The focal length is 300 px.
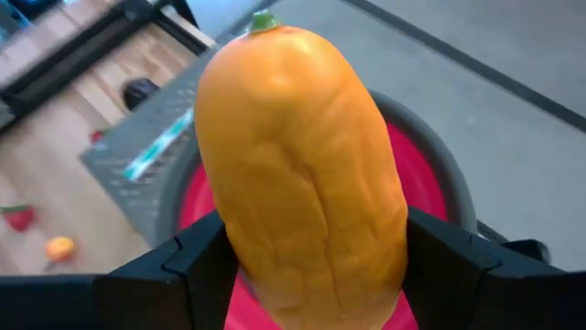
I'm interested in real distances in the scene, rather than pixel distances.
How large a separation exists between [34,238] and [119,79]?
0.281 meters

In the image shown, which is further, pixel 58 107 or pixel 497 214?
pixel 497 214

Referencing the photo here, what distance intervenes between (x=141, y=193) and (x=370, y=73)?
1.415 meters

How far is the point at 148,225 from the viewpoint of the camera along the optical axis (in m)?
0.277

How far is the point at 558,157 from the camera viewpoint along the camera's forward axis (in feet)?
4.128

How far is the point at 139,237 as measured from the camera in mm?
412

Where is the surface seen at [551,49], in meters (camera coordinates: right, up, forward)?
(1.282, 0.558, 1.461)

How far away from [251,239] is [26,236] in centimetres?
51.9

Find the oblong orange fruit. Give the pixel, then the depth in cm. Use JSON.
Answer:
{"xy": [302, 174], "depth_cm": 6.7}

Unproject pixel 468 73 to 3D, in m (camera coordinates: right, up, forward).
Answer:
(0.863, 0.437, 1.452)

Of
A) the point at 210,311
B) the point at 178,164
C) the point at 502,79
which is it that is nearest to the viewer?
the point at 210,311

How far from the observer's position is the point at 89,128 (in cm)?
48.6

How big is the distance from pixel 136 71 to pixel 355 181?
1.843ft

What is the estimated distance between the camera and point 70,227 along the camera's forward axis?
0.425m

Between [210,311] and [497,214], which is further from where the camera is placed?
[497,214]

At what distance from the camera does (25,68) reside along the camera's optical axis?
51.9 cm

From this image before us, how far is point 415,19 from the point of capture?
1611 mm

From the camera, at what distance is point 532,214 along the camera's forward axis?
46.39 inches
